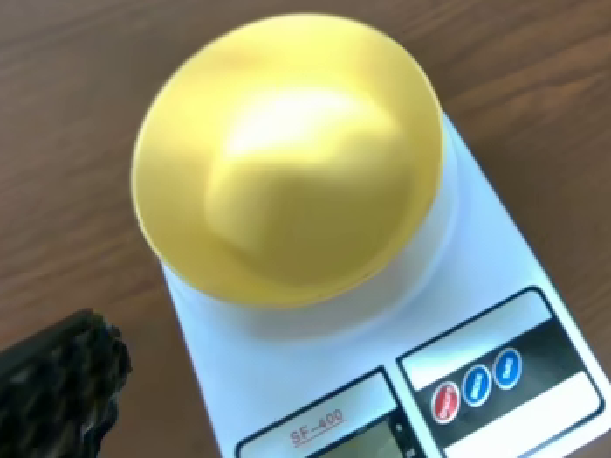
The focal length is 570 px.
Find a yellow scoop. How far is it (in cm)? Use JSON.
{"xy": [288, 161], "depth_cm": 25.3}
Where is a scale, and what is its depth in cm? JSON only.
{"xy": [435, 366], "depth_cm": 23.2}
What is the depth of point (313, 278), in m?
0.229
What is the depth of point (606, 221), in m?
0.271
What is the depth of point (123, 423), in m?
0.254
